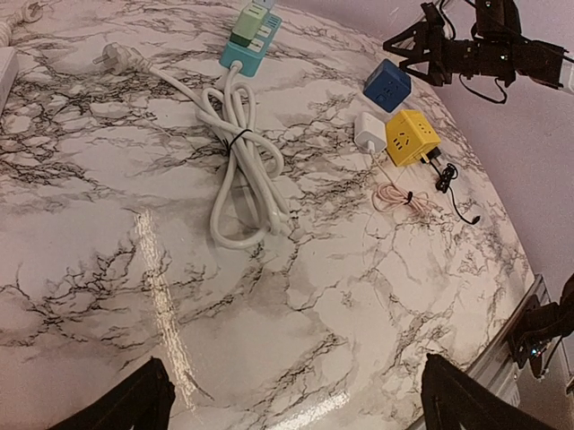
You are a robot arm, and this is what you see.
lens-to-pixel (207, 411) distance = 0.17 m
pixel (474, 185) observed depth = 0.53 m
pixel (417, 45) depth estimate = 0.38 m
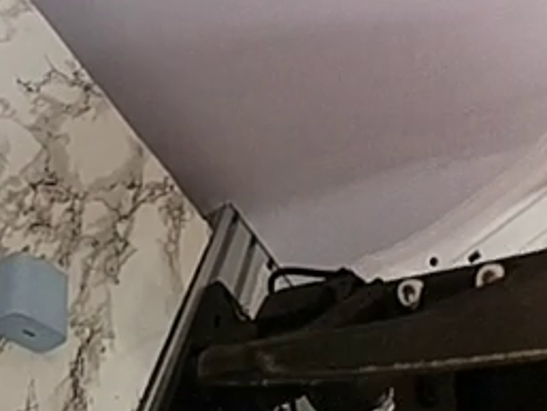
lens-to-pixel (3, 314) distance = 0.36 m
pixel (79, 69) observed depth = 0.58 m
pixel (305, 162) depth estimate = 0.66 m
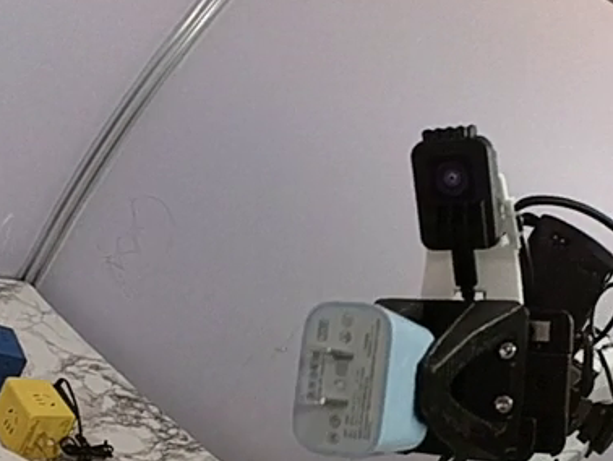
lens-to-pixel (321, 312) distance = 0.15 m
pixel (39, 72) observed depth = 0.71 m
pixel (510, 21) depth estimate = 0.79 m
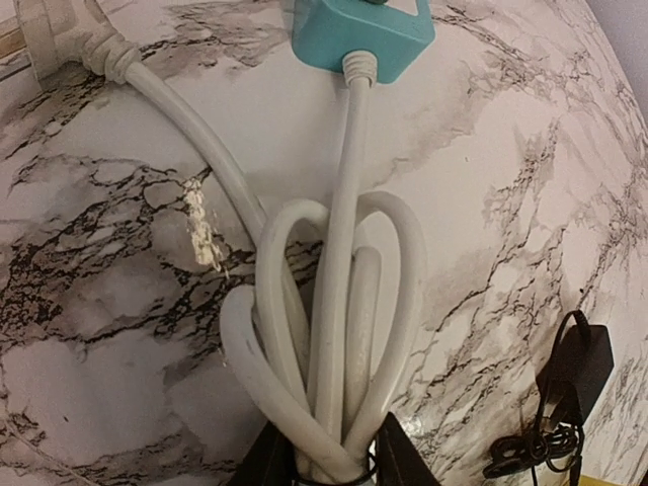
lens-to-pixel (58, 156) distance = 0.08 m
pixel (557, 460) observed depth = 0.16 m
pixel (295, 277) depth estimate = 0.11 m
